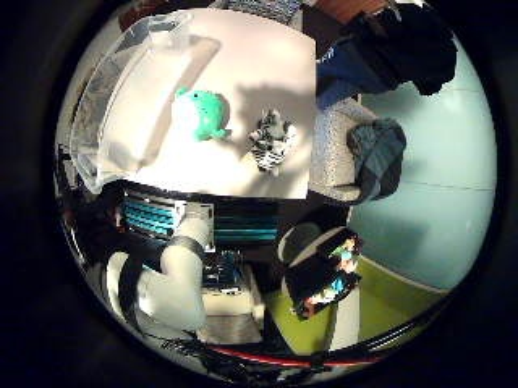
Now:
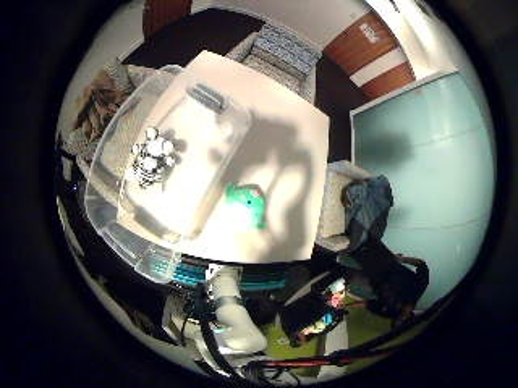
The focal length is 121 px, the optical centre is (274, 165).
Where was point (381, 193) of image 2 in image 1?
[392, 136]
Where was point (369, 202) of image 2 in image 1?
[380, 147]
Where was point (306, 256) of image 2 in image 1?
[300, 195]
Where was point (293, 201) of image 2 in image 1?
hidden
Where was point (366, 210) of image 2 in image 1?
[377, 156]
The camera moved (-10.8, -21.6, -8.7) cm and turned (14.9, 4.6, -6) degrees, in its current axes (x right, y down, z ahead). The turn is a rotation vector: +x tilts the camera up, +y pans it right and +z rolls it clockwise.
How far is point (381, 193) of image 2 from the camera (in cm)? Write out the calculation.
Same point in image 1: (392, 136)
Lens distortion: too large to triangulate
Estimated depth ≈ 99.6 cm
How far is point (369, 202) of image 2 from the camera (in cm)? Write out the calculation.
Same point in image 1: (380, 147)
Lens distortion: too large to triangulate
Estimated depth ≈ 107.0 cm
